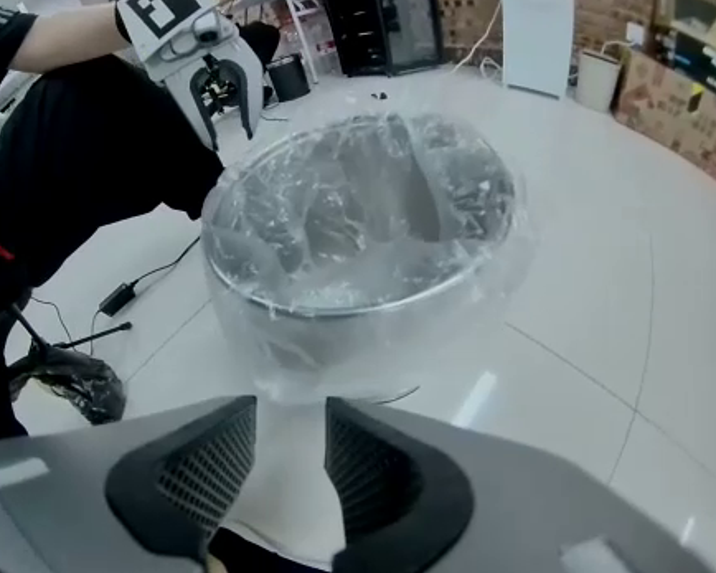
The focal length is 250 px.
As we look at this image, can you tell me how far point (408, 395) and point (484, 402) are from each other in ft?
0.37

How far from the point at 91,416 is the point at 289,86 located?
1.83m

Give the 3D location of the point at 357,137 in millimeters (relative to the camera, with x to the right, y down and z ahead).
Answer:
(5, -161, 250)

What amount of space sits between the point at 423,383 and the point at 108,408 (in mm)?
628

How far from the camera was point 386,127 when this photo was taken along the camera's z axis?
0.24 metres

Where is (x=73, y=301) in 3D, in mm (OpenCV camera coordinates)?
(-1138, 77, 597)

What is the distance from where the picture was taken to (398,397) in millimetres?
368

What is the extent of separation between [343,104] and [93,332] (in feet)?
4.72

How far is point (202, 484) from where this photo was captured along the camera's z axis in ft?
0.22

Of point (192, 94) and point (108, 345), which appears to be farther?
point (108, 345)

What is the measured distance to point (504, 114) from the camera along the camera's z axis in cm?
80.7

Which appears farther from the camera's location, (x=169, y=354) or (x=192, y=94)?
(x=169, y=354)

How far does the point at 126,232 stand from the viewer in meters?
0.79

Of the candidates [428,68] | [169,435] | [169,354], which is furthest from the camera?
[428,68]

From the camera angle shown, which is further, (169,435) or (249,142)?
(249,142)

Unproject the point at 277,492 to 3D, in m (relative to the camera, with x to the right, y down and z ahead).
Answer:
(-0.102, 0.314, 0.301)

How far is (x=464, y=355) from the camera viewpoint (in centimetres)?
39.2

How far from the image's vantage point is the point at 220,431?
0.255ft

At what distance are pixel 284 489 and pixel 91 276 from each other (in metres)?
1.12

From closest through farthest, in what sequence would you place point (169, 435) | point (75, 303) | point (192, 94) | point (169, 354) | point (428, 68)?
point (169, 435) → point (192, 94) → point (169, 354) → point (75, 303) → point (428, 68)

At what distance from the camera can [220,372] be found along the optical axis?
1.376 feet

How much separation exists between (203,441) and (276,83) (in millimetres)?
1826

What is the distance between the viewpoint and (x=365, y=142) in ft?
0.82
